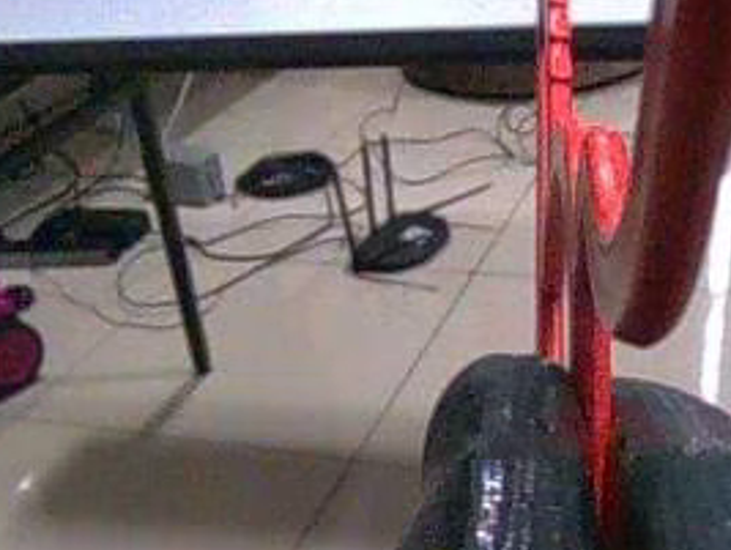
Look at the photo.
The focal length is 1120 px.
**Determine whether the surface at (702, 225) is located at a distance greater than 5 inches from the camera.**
no

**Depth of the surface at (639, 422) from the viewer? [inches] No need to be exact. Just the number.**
3

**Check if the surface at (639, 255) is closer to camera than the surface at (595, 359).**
yes

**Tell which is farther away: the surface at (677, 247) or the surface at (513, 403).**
surface at (513, 403)

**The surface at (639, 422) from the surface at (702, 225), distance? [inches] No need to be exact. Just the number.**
1

